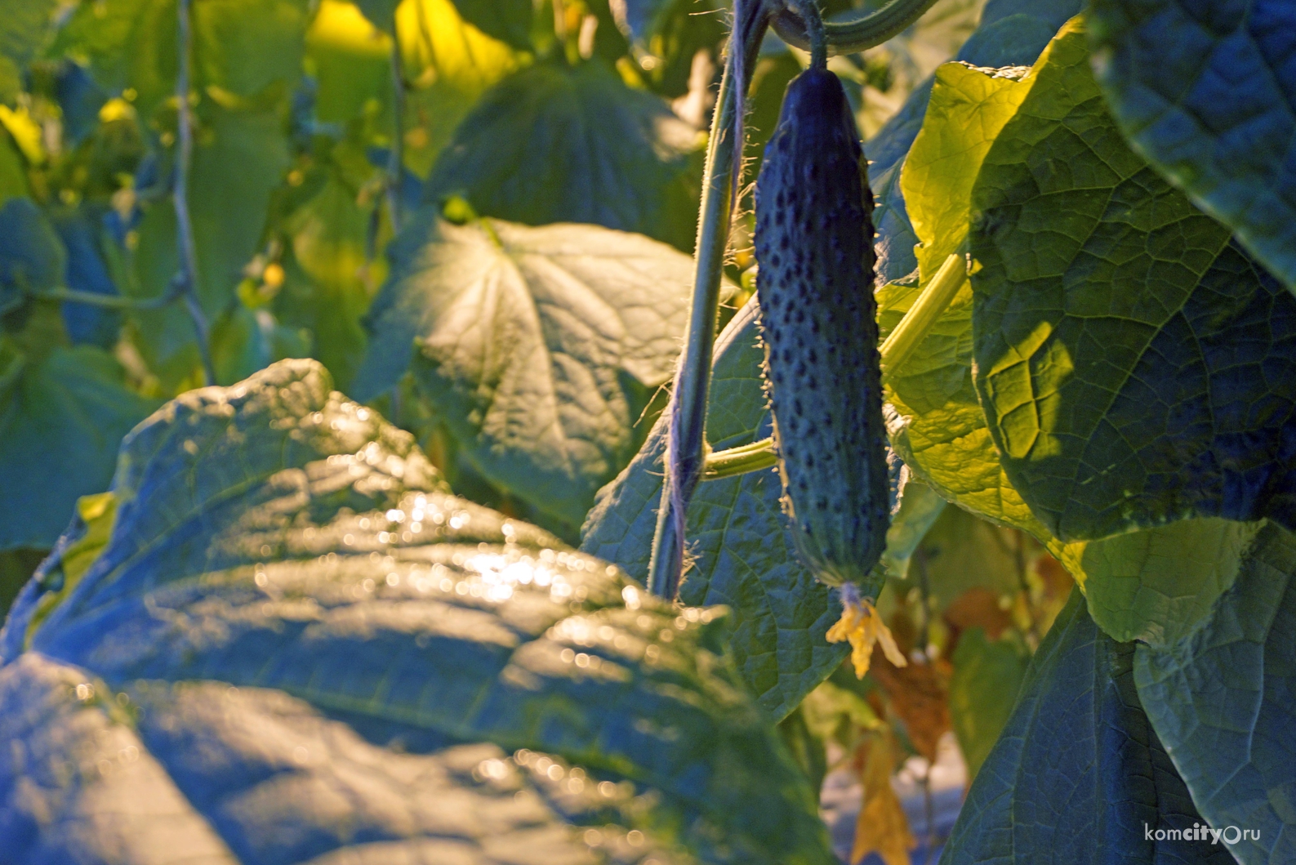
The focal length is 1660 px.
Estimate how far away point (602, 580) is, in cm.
32.8
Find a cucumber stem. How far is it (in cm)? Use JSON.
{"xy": [705, 309], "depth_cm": 39.3}
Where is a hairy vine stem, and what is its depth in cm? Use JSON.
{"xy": [889, 363], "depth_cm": 43.3}
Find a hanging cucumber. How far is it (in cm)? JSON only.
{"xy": [823, 346], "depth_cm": 35.0}
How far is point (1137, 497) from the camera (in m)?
0.396
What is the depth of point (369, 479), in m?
0.361
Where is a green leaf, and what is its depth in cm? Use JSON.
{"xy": [947, 348], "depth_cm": 45.4}
